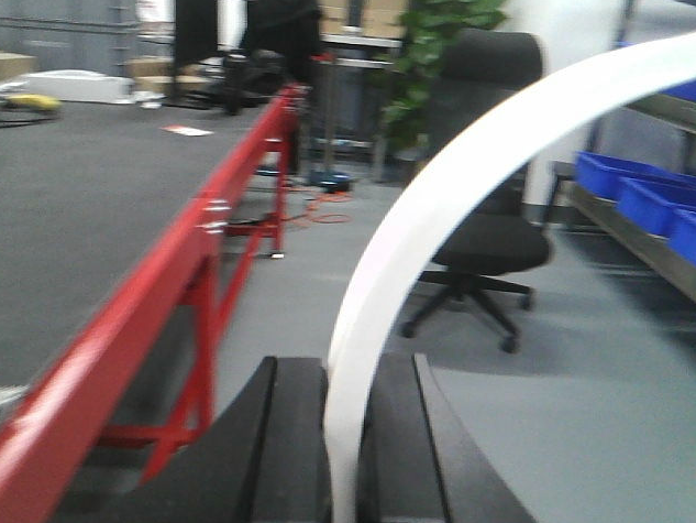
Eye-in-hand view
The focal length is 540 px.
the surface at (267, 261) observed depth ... 8.3 feet
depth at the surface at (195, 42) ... 5.9 feet
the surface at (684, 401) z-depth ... 6.2 feet
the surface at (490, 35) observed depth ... 6.9 feet
